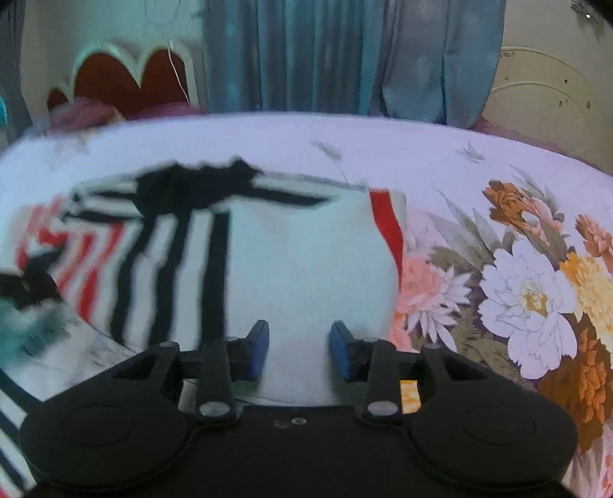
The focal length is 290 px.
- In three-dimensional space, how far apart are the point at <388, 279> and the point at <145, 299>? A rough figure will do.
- About 0.17 metres.
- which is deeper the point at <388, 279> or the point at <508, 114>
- The point at <508, 114>.
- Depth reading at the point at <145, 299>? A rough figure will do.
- About 0.19 metres.
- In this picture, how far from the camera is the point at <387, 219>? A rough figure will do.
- About 0.23 metres.
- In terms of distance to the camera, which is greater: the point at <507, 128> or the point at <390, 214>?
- The point at <507, 128>.
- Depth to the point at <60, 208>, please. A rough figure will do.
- About 0.28 metres.
